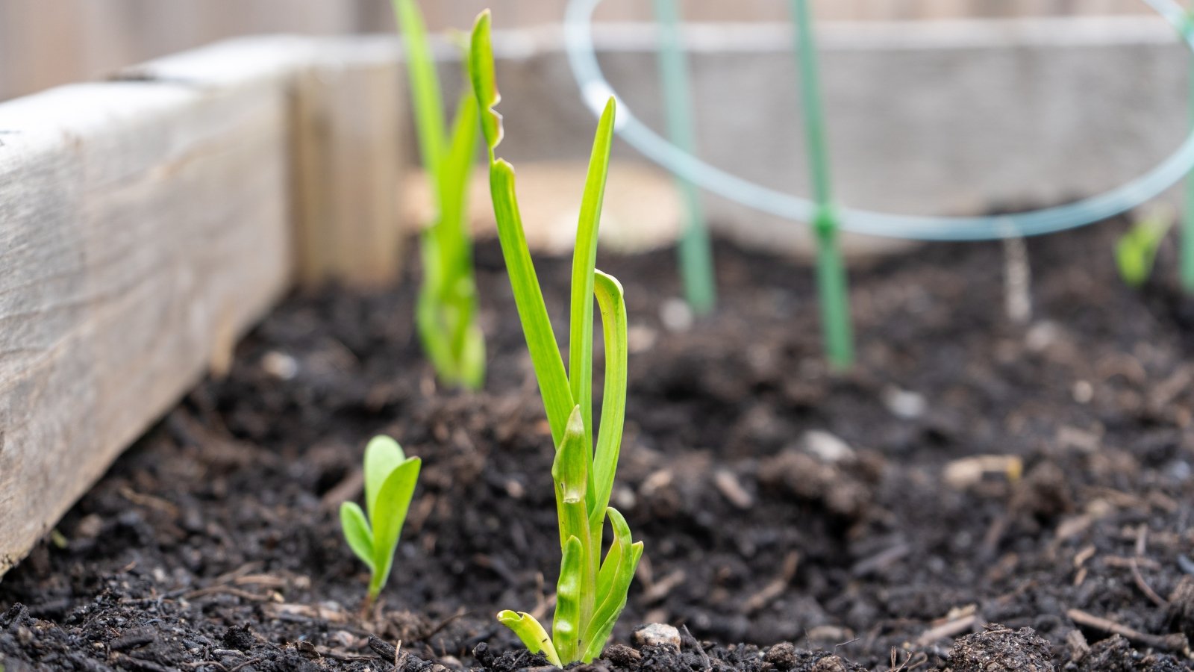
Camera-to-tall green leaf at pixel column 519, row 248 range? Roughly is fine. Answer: about 338 millimeters
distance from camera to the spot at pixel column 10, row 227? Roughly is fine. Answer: about 364 millimeters
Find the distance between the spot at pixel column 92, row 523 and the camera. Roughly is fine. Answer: about 400 millimeters
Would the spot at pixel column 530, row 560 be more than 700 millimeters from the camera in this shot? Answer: no
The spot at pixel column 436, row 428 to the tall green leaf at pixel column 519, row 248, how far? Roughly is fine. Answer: about 130 millimeters
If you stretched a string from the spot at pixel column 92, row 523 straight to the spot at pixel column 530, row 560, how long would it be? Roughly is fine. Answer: about 124 millimeters
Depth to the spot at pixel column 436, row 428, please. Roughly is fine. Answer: about 454 millimeters
